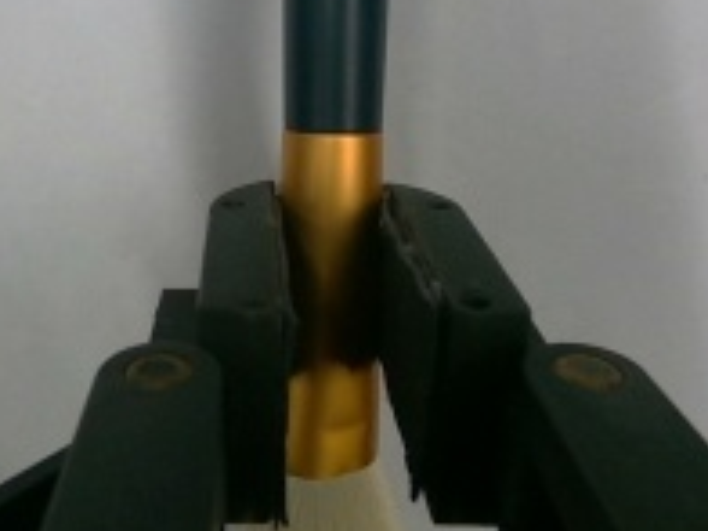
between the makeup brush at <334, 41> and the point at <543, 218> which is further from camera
The point at <543, 218>

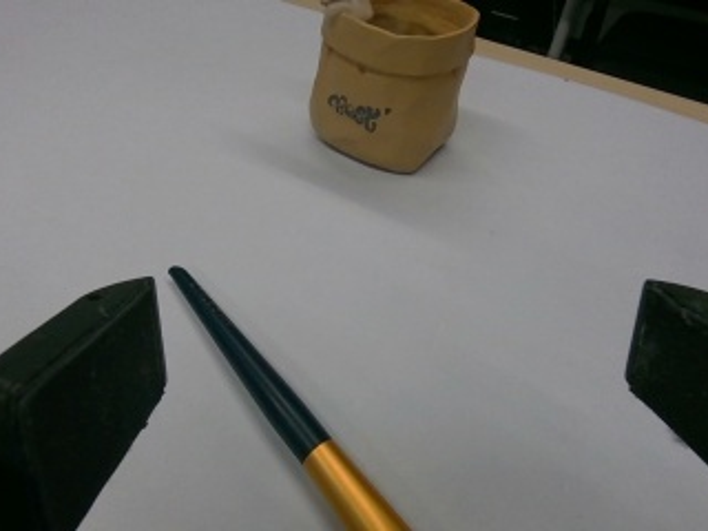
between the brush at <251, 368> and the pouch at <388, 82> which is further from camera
The pouch

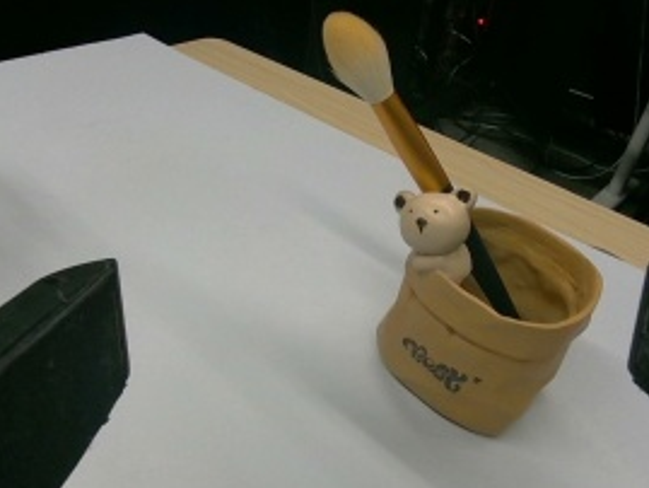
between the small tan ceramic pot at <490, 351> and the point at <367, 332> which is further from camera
The point at <367, 332>

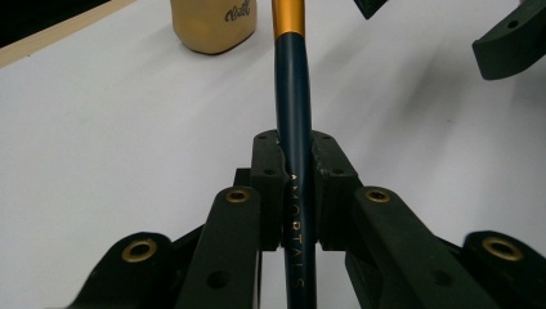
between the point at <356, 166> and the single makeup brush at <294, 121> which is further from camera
The point at <356, 166>

